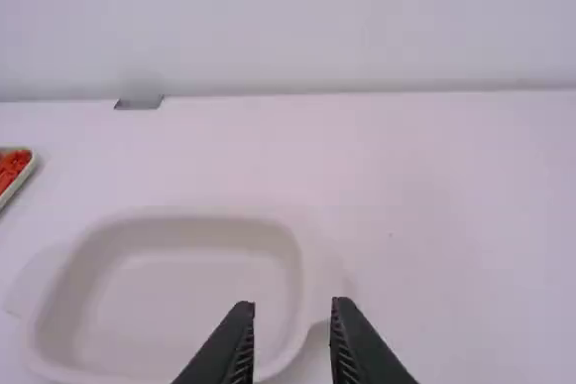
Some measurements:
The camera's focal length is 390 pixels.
(1) Is the white dish at (134, 298) found on the right side of the jaws from the camera's view?
Solution: no
(2) What is the remaining forward travel for the fingers to reach the white dish at (134, 298)? Reply in plain English.
Solution: It's 16.6 centimetres.
